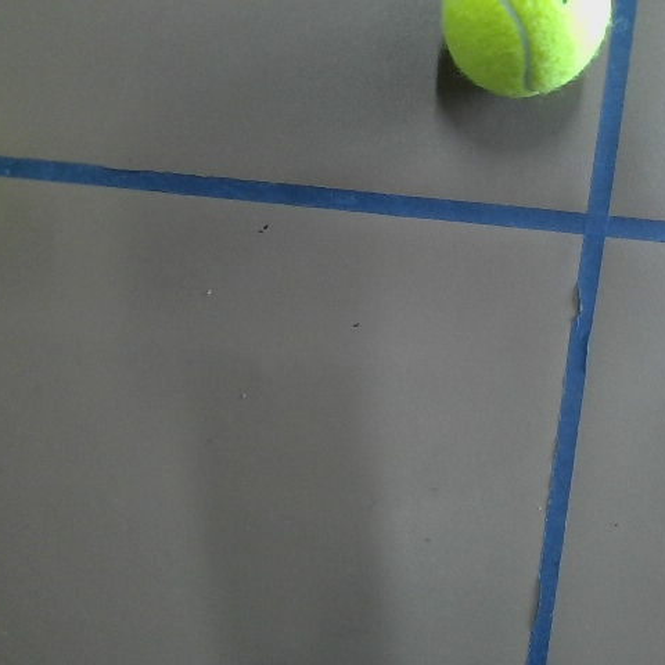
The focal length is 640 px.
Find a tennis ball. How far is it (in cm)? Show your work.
Position in the image: (514, 47)
Endpoints: (448, 48), (599, 48)
Size in pixels = 599 − 448 = 151 px
Actual size ≈ 6.1 cm
Distance = focal length × actual size ÷ size in pixels = 640 × 6.1 ÷ 151 = 25.9 cm
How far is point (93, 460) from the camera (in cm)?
33.0
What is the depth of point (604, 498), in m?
0.322
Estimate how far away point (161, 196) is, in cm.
31.4
